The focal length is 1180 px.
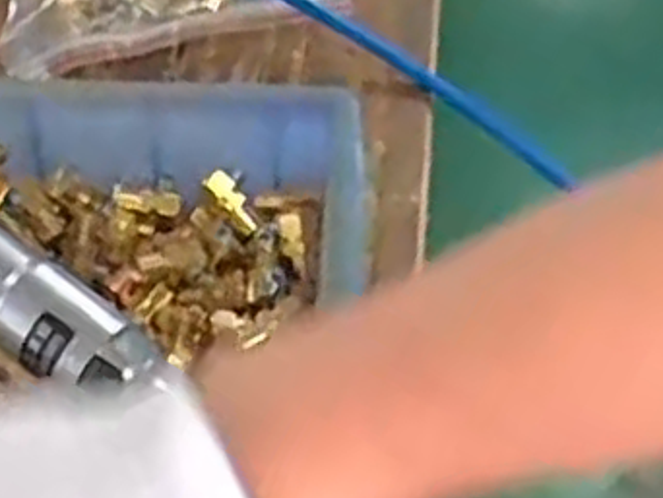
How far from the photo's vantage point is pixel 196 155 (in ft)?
1.768

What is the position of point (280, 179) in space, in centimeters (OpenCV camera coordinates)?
(-2.4, -3.2, 54.1)

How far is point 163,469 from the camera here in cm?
30.5

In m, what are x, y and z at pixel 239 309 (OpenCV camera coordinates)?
(-0.040, 0.026, 0.512)

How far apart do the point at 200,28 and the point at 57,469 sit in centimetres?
40.1

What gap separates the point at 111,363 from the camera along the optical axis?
1.446ft

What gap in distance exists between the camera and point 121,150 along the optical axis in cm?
53.7

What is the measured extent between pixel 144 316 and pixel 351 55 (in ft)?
0.733

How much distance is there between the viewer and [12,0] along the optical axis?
66.3 cm

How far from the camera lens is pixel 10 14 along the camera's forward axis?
66.2cm

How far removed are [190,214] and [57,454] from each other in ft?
0.807

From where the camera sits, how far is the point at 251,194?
0.544m

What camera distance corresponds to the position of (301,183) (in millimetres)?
541

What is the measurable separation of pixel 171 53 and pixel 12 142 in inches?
5.93

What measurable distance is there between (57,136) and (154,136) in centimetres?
4.5

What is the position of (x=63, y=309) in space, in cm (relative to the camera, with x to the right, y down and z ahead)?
(-10.5, 2.3, 45.2)

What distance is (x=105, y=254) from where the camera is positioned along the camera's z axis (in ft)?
1.701

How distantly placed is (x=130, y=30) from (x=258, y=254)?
0.190m
